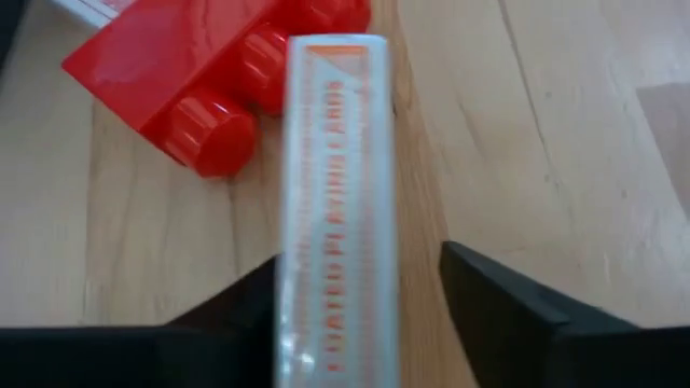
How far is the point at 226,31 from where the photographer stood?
11.1cm

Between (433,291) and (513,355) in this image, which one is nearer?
(513,355)

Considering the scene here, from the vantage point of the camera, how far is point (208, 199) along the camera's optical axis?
0.420 ft

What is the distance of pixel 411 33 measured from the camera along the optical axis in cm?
14.6

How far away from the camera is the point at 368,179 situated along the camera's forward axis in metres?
0.077

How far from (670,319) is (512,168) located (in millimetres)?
72

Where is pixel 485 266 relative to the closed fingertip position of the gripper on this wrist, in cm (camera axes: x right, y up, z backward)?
(2.4, 0.2, 2.4)

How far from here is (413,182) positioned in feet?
0.427

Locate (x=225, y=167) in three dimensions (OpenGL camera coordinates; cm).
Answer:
(-4.3, 1.0, -12.3)

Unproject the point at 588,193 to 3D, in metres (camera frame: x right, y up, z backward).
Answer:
(0.090, 0.001, -0.129)

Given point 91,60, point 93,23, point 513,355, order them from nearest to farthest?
point 513,355, point 91,60, point 93,23

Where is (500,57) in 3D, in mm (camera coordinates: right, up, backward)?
(63, 57, -143)

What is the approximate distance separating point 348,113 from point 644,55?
14.3 centimetres

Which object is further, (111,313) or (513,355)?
(111,313)

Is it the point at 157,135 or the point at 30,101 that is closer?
the point at 157,135

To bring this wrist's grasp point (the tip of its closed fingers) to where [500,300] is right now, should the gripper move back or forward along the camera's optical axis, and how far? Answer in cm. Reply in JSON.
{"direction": "back", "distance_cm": 3.7}

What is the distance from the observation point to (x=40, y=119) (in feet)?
0.452

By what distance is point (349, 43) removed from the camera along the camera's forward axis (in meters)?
0.084

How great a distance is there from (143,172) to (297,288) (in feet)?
0.306

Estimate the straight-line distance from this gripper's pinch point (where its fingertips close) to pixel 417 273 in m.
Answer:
0.020

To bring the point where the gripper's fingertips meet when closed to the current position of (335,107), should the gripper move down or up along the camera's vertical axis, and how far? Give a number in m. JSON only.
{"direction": "up", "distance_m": 0.040}

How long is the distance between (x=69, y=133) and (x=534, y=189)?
181 mm

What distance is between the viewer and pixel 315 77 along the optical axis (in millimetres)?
82

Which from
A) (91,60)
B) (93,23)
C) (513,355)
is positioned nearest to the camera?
(513,355)

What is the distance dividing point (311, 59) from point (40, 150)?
12.3cm

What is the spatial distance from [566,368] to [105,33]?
148 millimetres

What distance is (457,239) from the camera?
12.5 centimetres
